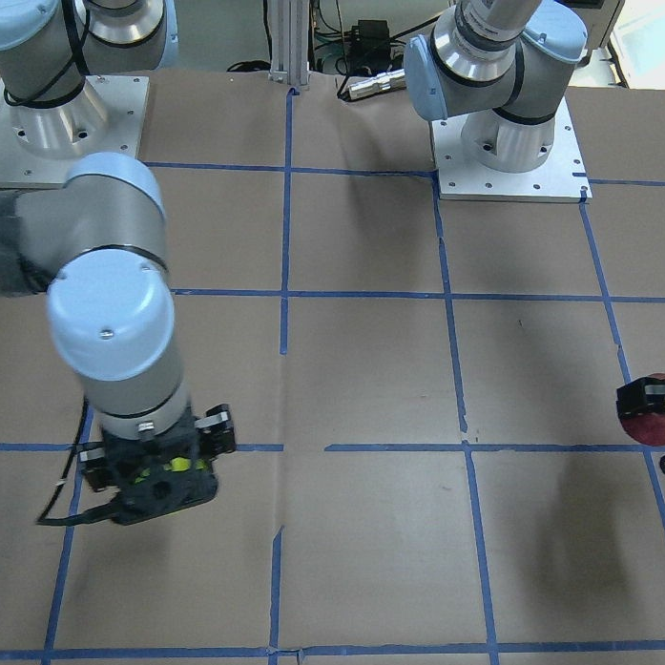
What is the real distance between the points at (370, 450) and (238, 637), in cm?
27.1
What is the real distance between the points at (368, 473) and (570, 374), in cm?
32.3
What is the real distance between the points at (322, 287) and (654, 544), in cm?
55.1
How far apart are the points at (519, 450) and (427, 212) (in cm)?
41.3
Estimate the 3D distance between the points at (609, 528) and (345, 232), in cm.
55.9
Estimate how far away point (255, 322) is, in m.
0.950
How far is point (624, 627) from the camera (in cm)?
76.5
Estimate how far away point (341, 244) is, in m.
1.027
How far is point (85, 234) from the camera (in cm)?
47.9
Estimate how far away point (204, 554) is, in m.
0.783
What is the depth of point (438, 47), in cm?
87.6
